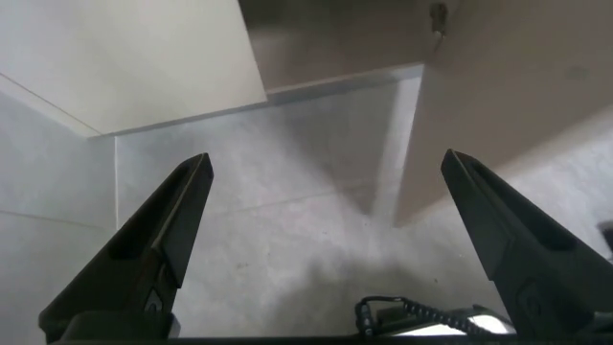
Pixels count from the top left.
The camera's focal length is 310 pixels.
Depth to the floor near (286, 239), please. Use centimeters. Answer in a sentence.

I'd estimate 74.8 cm.

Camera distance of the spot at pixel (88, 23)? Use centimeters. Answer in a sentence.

The spot at pixel (88, 23) sits about 41.0 cm away.

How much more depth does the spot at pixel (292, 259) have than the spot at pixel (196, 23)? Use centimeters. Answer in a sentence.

I'd say 29.4 cm.

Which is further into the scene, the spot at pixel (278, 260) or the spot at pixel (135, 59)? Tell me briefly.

The spot at pixel (278, 260), by depth.

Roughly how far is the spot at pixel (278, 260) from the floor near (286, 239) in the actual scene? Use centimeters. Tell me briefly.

About 5.4 cm.

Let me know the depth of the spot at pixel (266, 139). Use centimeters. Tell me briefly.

About 79.2 cm.

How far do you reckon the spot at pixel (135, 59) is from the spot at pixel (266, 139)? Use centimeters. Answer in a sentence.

My estimate is 36.2 cm.

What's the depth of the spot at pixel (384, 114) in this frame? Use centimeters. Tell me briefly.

About 79.5 cm from the camera.

